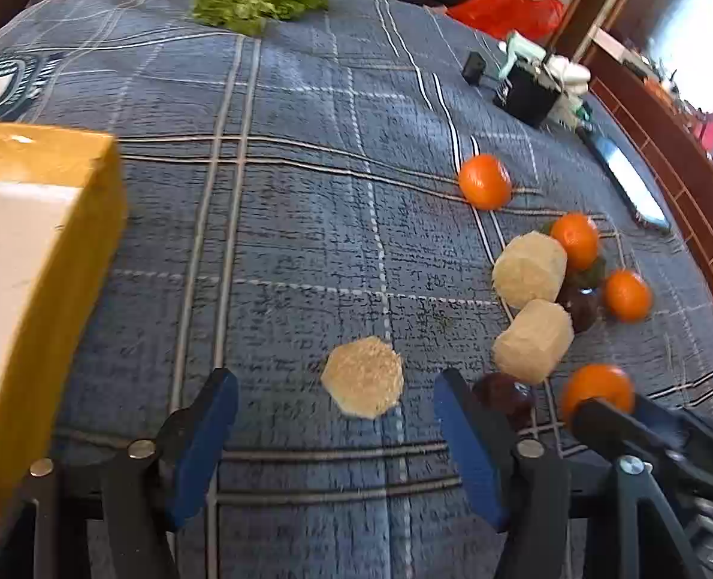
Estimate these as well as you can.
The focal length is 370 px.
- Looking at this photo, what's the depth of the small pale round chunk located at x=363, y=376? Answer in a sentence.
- It's roughly 12.6 cm from the lens.
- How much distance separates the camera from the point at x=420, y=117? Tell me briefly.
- Around 23.6 cm.
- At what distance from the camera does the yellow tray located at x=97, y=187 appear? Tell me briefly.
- Maybe 10.6 cm.
